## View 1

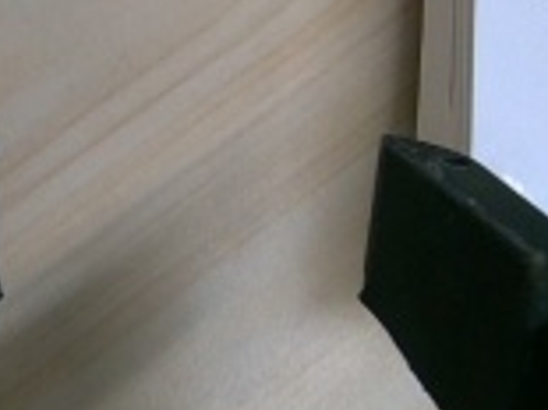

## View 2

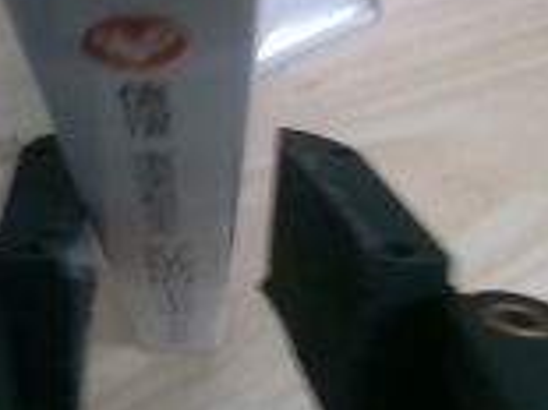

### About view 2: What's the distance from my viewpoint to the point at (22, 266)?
0.07 m

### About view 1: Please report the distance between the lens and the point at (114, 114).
0.14 m

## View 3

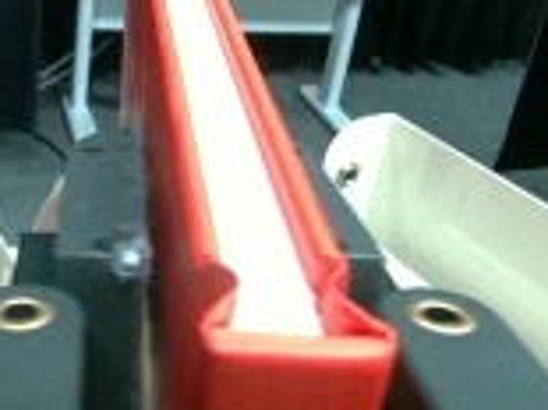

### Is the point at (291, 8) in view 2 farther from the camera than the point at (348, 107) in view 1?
yes

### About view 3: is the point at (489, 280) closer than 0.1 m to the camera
no

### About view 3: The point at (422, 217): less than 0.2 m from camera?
no

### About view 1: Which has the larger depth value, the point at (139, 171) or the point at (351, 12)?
the point at (351, 12)

